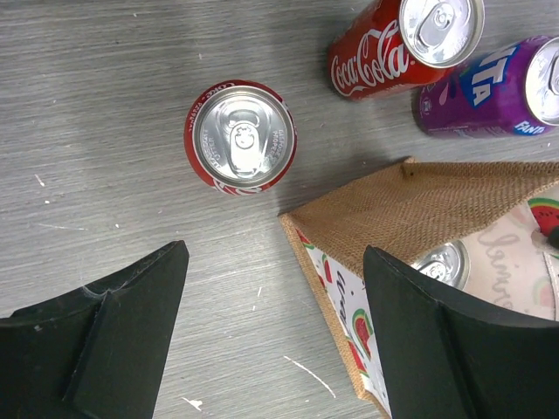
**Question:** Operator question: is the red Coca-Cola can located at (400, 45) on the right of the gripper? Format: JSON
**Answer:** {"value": true}

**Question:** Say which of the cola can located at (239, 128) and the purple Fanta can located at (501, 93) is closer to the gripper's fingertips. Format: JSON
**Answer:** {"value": "cola can"}

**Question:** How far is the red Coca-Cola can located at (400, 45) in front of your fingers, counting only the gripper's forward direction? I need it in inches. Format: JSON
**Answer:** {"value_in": 4.5}

